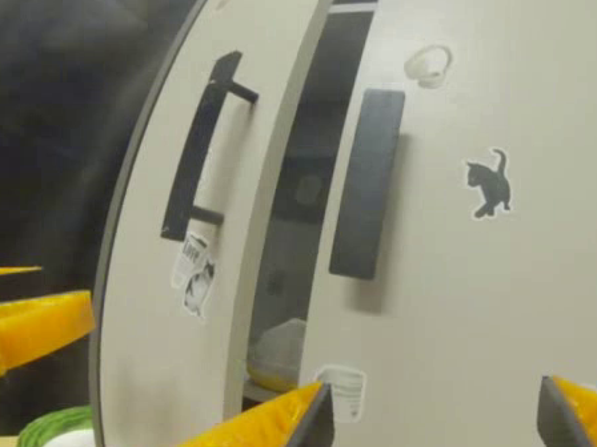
From the camera, how far is the spot at (309,425)?
Answer: The scene depth at the spot at (309,425) is 0.119 m.
If you measured straight from the spot at (289,184) to the spot at (68,245) with a ruler, what would you get?
Answer: The real-world distance between the spot at (289,184) and the spot at (68,245) is approximately 0.445 m.
How far off is the spot at (309,425) from the spot at (80,221)?
Answer: The spot at (80,221) and the spot at (309,425) sit about 0.738 m from each other.
